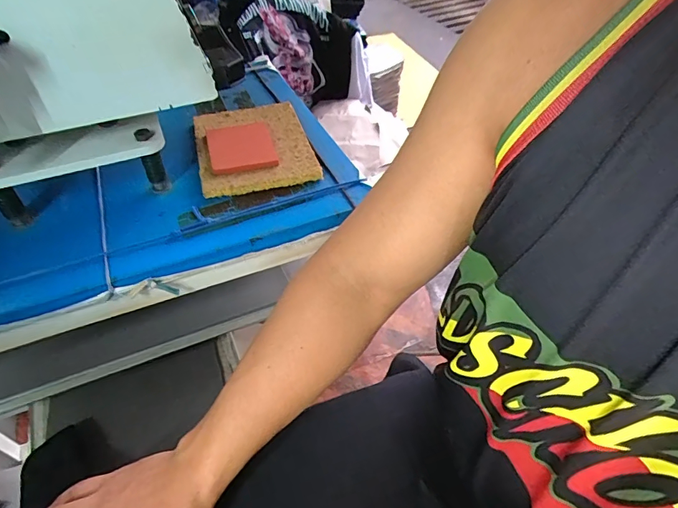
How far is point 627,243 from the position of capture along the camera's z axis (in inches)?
7.17

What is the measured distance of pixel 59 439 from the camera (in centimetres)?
45.3

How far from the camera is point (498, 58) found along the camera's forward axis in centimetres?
22.7

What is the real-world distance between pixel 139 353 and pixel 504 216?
431mm

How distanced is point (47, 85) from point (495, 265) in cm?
40.7

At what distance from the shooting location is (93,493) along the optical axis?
0.340 meters

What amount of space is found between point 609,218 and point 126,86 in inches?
17.19

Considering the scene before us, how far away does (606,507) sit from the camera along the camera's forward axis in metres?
0.225

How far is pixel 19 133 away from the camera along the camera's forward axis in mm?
375

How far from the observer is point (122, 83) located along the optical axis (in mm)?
413

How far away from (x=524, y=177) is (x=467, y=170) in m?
0.050

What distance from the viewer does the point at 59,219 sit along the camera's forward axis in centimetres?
43.8

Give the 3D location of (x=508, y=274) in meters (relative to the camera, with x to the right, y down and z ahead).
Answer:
(0.090, 0.011, 0.233)

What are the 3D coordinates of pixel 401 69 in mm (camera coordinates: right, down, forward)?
(326, -982, 2265)

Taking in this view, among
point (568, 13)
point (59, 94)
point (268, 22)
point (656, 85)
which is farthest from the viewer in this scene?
point (268, 22)

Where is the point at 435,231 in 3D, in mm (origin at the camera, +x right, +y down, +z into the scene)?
(65, -16, 293)

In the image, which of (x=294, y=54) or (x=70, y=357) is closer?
(x=70, y=357)

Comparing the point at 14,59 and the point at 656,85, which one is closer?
the point at 656,85

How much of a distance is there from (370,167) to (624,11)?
1.018m

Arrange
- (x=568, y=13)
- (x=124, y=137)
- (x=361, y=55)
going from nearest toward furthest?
(x=568, y=13) → (x=124, y=137) → (x=361, y=55)

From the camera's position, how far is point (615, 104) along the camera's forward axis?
0.184 metres

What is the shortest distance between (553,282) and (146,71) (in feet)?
1.341

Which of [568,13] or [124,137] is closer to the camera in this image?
[568,13]
